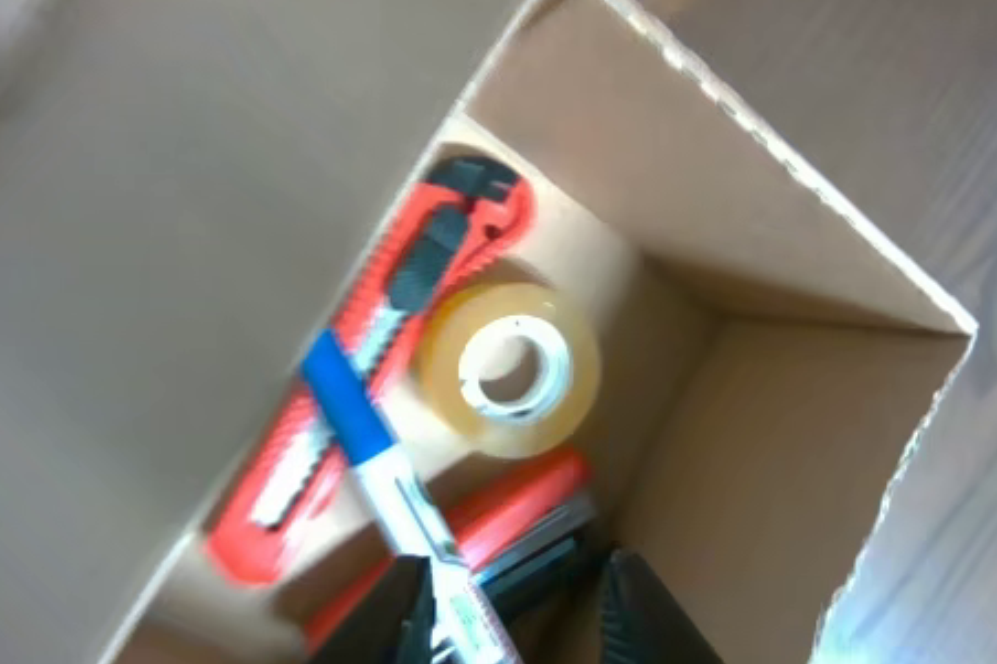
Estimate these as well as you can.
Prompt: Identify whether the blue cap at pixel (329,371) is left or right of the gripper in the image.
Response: Left.

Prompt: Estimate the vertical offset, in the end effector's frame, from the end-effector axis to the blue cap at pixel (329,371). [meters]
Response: 0.023 m down.

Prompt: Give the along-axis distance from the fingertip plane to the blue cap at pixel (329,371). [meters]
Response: 0.103 m.

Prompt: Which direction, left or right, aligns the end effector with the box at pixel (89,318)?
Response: Left.

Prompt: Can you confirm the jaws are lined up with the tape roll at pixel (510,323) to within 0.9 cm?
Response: No.

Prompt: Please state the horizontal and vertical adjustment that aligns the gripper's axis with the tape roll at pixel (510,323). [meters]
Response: 0.001 m to the right / 0.022 m down.

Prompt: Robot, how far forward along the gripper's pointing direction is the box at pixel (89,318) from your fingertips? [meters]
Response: 0.056 m.

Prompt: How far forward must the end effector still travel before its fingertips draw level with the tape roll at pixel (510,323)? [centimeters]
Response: 13.1 cm.

